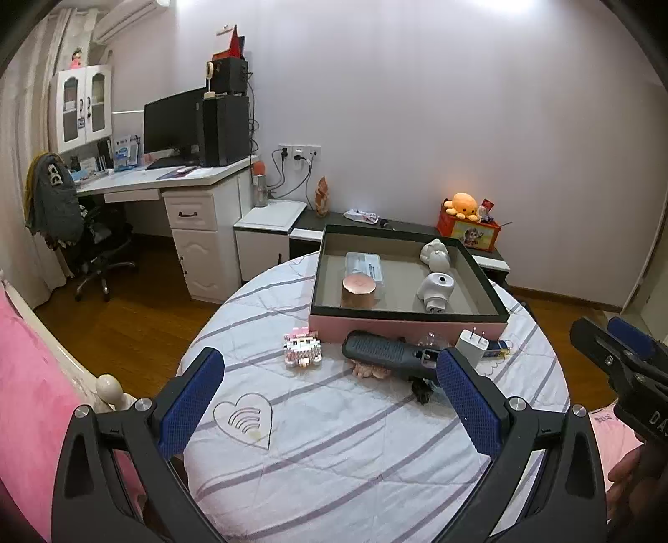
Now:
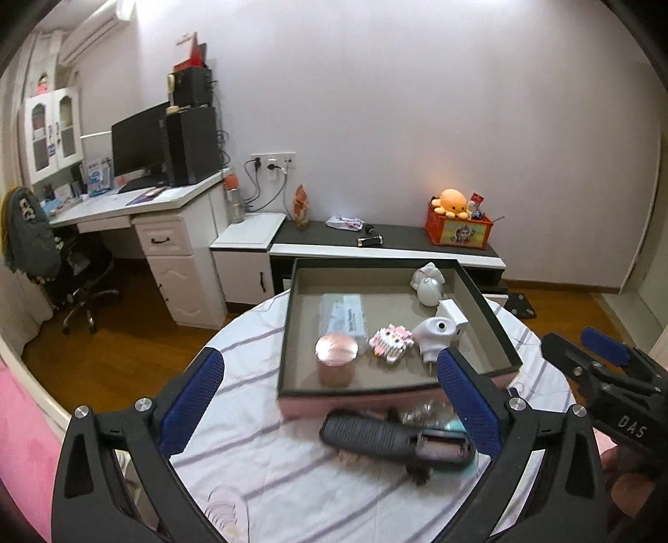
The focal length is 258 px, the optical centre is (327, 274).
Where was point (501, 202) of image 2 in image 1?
[510, 210]
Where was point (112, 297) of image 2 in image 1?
[128, 269]
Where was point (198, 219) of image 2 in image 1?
[225, 198]
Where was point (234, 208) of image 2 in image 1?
[258, 193]
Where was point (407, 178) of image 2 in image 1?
[423, 179]
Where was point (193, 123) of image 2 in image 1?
[228, 109]
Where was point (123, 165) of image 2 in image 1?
[152, 144]
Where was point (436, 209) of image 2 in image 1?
[448, 210]
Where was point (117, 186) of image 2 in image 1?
[145, 163]
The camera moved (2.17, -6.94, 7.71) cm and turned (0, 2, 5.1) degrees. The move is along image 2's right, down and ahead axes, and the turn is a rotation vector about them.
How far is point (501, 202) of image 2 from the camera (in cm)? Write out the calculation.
Match in image 1: (510, 210)
Lens distortion: too large to triangulate
Depth by eye ~ 125.0 cm
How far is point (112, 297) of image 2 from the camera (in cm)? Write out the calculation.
Match in image 1: (128, 269)
Lens distortion: too large to triangulate
Depth by eye ~ 141.9 cm
